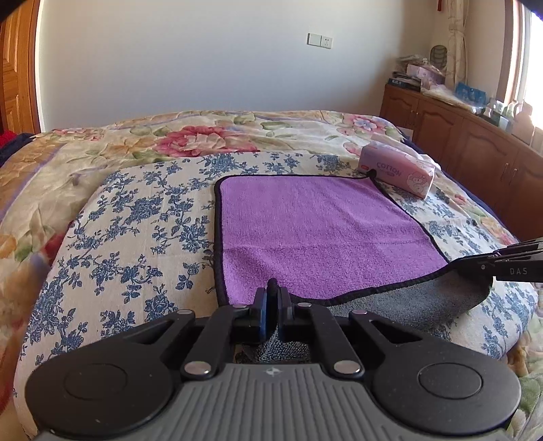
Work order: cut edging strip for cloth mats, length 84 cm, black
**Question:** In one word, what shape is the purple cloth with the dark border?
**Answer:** Rectangle

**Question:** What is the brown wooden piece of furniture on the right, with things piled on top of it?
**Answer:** It is a wooden cabinet.

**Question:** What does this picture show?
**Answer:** A black gripper reaches over flower-patterned covers on which a purple cloth with a dark border, a dark grey cloth and a pink box are lying, with wooden furniture and a pale wall behind.

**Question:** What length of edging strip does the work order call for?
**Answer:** The work order calls for 84 cm of edging strip.

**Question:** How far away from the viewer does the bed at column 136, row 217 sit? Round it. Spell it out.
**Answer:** Twenty-nine centimetres

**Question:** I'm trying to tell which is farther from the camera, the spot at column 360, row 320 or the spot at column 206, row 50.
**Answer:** The spot at column 206, row 50

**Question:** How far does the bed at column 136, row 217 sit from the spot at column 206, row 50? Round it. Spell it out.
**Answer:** One hundred thirty-nine centimetres

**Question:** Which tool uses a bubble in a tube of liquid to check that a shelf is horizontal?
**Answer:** A spirit level

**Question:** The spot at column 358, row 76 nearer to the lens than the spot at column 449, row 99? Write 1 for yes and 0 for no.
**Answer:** 0

